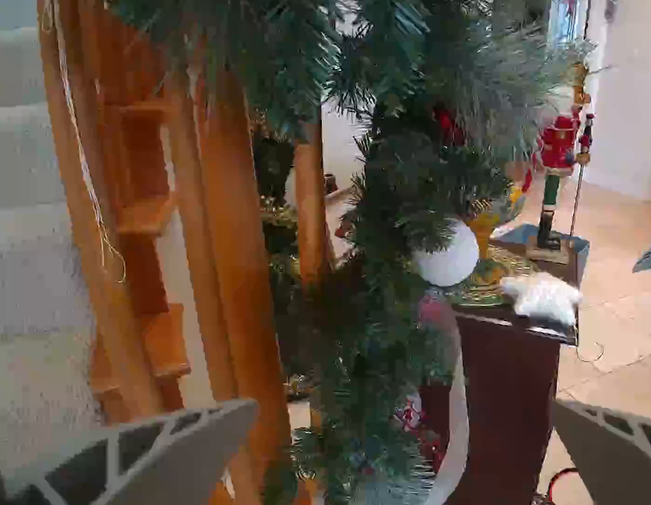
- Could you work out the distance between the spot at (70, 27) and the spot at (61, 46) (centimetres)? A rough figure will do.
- 2 centimeters.
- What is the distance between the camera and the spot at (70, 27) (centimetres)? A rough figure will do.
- 36 centimeters.
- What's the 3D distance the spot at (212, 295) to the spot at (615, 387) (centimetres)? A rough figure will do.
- 158 centimeters.
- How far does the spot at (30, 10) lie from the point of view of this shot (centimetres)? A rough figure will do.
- 112 centimeters.
